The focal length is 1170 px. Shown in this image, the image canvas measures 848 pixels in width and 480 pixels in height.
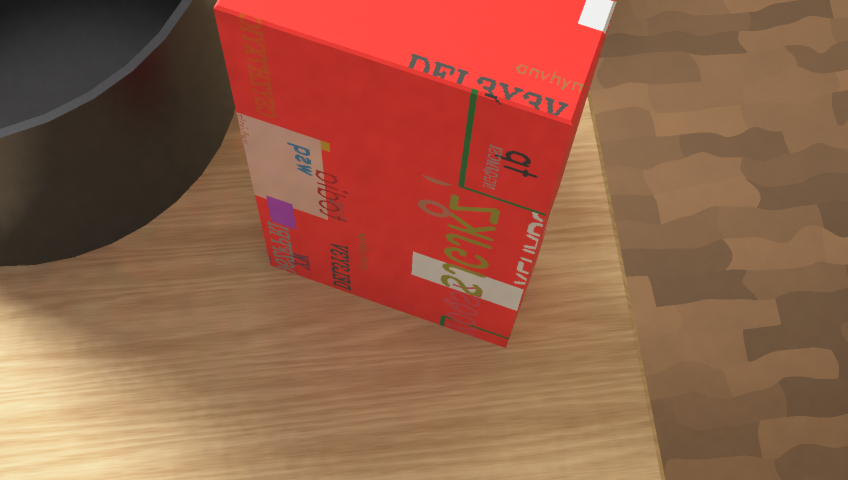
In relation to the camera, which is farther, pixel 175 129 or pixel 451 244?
pixel 175 129

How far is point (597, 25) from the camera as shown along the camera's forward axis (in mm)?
288

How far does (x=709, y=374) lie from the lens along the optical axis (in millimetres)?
1339

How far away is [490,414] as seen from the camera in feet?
1.364

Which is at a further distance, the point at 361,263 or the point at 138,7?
the point at 138,7

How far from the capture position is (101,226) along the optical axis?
1.385ft

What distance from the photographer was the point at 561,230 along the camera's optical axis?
1.464 feet

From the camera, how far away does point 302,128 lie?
12.89 inches

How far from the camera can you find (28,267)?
43.3 cm

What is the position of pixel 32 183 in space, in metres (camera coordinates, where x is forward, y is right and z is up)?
(0.377, -0.126, 0.018)

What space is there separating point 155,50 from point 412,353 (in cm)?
14.1

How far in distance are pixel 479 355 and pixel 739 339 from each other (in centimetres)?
99.7

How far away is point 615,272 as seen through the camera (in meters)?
0.440

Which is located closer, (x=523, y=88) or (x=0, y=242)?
(x=523, y=88)

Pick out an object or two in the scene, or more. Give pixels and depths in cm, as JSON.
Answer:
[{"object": "box", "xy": [412, 142], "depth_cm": 31.2}]

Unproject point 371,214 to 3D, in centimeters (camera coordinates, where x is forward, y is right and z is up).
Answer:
(36.3, -1.6, 0.8)

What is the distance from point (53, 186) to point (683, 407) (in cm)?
104.5

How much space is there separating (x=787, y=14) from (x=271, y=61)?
137.3cm
